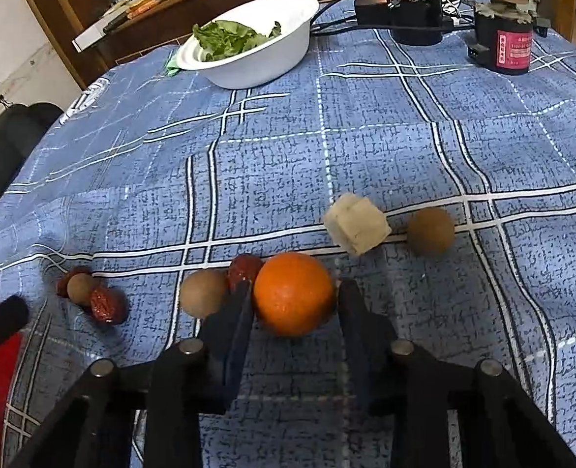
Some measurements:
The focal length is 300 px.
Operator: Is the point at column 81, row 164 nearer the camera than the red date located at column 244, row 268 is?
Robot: No
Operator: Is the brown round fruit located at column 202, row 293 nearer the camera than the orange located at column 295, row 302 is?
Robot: No
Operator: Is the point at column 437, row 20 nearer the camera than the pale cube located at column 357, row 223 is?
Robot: No
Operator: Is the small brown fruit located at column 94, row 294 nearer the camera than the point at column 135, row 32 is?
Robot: Yes
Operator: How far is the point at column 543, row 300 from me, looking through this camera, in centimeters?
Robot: About 9 cm
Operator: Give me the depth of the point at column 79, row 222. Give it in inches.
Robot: About 8 in
